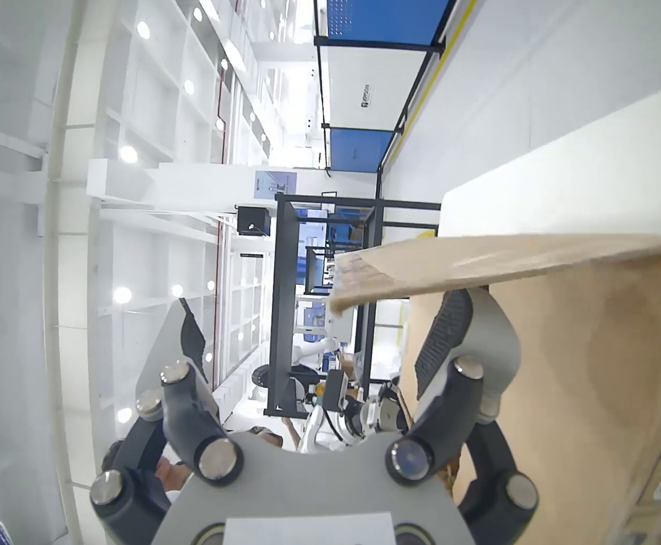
**Please tell me the depth of the surface at (83, 318) as seen from the camera. Tell me briefly.**
The surface at (83, 318) appears at a camera distance of 3.13 m.

**Calculate the distance from the surface at (333, 542) to the surface at (519, 52). Tell me briefly.**
The distance from the surface at (333, 542) to the surface at (519, 52) is 1.99 m.

**From this vantage point, how far off is the surface at (153, 384)? Tell me briefly.**
In camera coordinates, the surface at (153, 384) has a depth of 0.08 m.

**I'd like the distance from the camera to the surface at (77, 136). Tell me briefly.**
From where the picture was taken, the surface at (77, 136) is about 2.68 m away.

